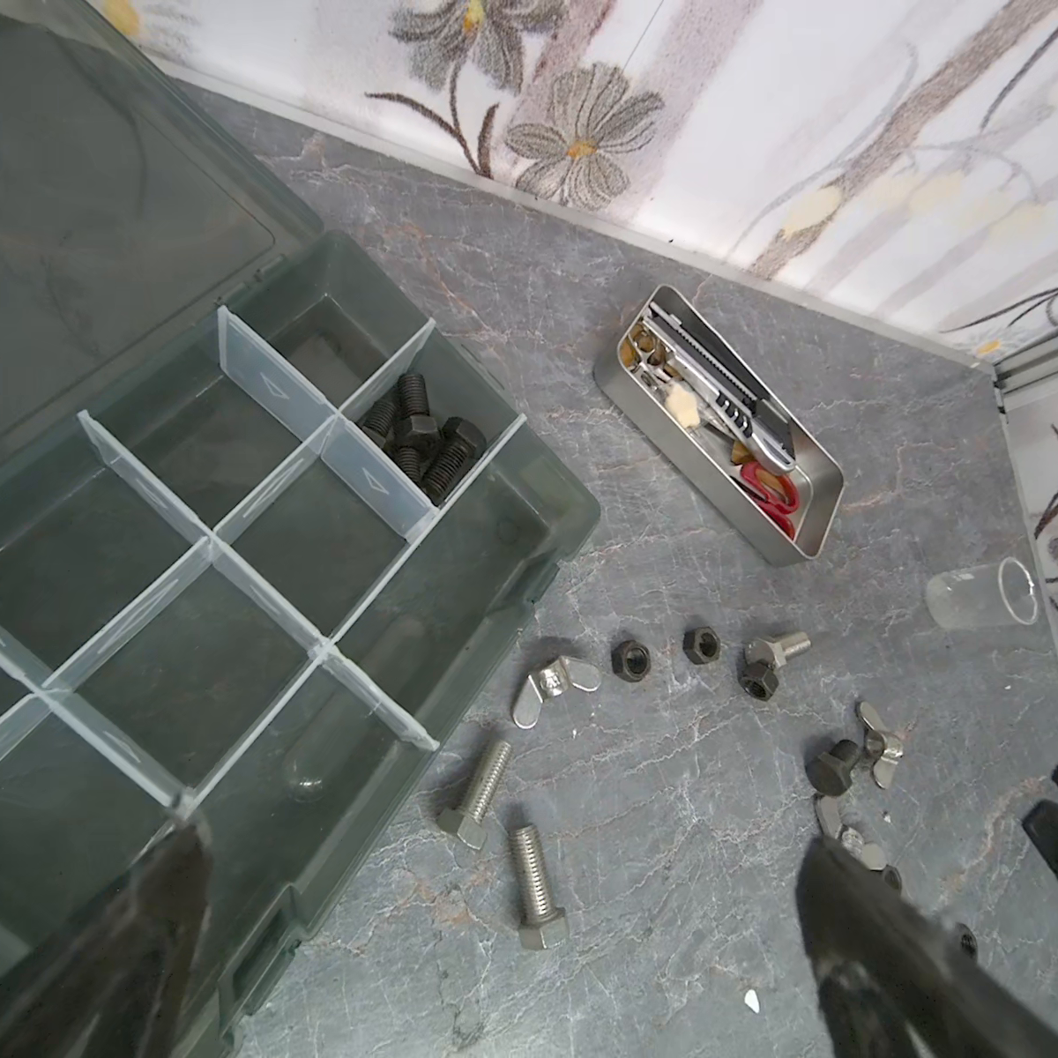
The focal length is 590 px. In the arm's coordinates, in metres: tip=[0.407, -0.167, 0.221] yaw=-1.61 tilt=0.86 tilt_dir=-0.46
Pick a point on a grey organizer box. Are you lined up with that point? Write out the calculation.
Grey organizer box: at (55, 589)
Where the gripper would land, going straight down: (304, 767)
Offset right in the image ≈ -0.108 m
Offset up in the image ≈ 0.071 m
Image right, in the arm's axes = (cos(yaw), sin(yaw)) = (cos(-1.61), sin(-1.61)) = (-0.039, -0.999)
Image up, in the arm's axes = (-sin(yaw), cos(yaw)) = (0.999, -0.039)
Move = offset right * image right + offset up * image up = -0.108 * (-0.039, -0.999) + 0.071 * (0.999, -0.039) = (0.075, 0.105) m
Goal = tip + move = (0.407, -0.167) + (0.075, 0.105) = (0.482, -0.062) m
Length of the move = sqrt(0.075^2 + 0.105^2) = 0.129 m
Lined up (within 0.02 m)? 0.129 >= 0.02, so no
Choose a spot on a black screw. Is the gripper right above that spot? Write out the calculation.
Black screw: at (831, 769)
Where the gripper would land, going straight down: (304, 767)
Offset right in the image ≈ 0.327 m
Offset up in the image ≈ -0.012 m
Image right, in the arm's axes = (cos(yaw), sin(yaw)) = (cos(-1.61), sin(-1.61)) = (-0.039, -0.999)
Image up, in the arm's axes = (-sin(yaw), cos(yaw)) = (0.999, -0.039)
Move = offset right * image right + offset up * image up = 0.327 * (-0.039, -0.999) + (-0.012) * (0.999, -0.039) = (-0.025, -0.326) m
Goal = tip + move = (0.407, -0.167) + (-0.025, -0.326) = (0.382, -0.493) m
Length of the move = sqrt((-0.025)^2 + (-0.326)^2) = 0.327 m
Lined up (within 0.02 m)? 0.327 >= 0.02, so no
